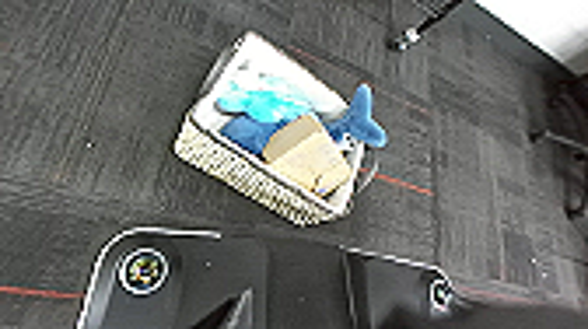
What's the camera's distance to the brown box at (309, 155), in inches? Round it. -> 26 in
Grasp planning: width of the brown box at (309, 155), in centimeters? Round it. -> 12 cm
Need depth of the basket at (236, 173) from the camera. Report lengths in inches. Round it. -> 27 in
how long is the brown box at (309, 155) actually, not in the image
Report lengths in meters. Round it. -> 0.20 m
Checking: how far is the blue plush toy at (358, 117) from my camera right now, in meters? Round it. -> 0.74 m
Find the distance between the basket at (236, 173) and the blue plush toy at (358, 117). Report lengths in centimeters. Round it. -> 31 cm
